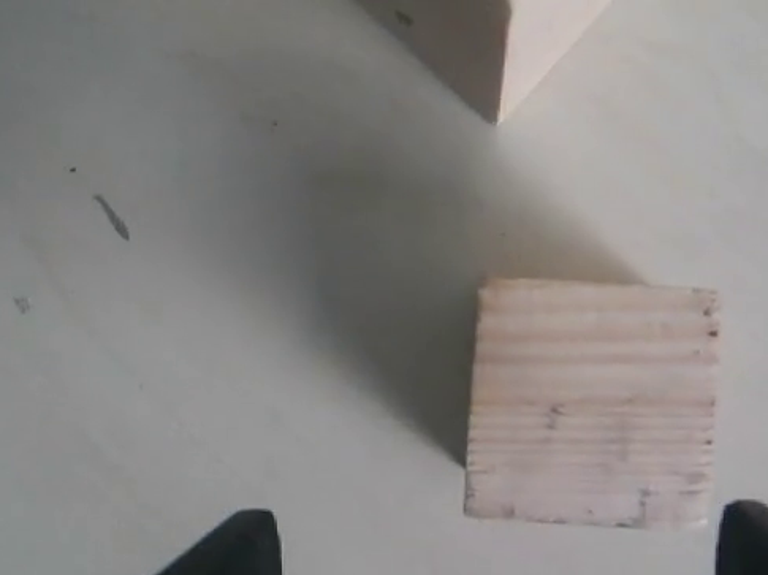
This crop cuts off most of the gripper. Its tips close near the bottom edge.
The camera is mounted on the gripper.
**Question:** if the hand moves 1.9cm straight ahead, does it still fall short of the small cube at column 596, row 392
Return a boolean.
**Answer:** True

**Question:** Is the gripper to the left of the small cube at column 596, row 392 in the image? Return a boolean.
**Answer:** True

